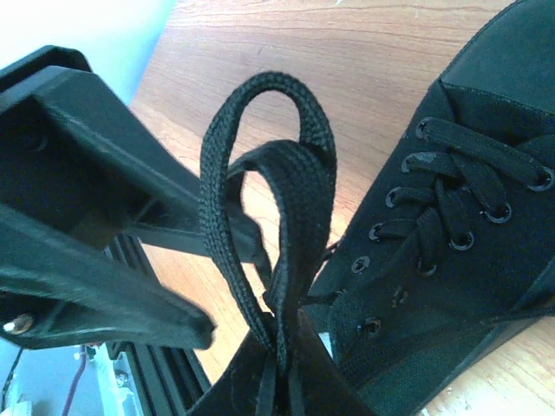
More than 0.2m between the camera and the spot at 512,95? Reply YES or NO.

NO

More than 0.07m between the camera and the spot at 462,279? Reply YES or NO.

YES

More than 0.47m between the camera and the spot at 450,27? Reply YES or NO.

NO

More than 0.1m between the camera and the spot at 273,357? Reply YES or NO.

NO

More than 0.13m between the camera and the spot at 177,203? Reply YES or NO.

NO

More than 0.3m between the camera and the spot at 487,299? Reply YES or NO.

NO

